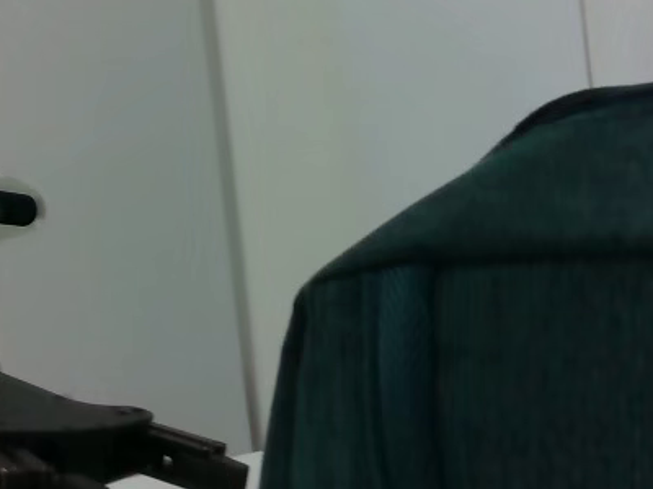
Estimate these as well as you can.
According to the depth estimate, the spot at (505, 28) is 0.84 meters from the camera.
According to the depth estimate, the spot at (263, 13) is 1.24 meters from the camera.
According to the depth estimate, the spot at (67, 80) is 1.38 meters from the camera.
